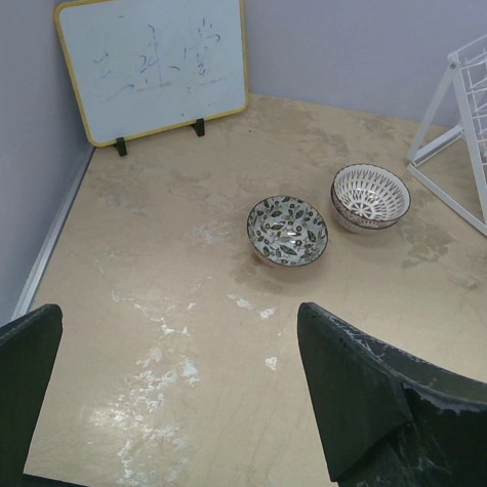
**Is the lattice bowl @ (370, 195) too wide for fingers limited to a 7 cm opening? Reply YES or NO.**
YES

**Please say which way the whiteboard @ (156, 62) must be moved horizontally for it to be centred in this photo.**
right

**Which horizontal direction in the frame leads the lattice bowl @ (370, 195) to the whiteboard @ (156, 62)?**
left

**To put the whiteboard @ (156, 62) at the lattice bowl @ (370, 195), which way in the frame must it move? Answer with up or down.**
down

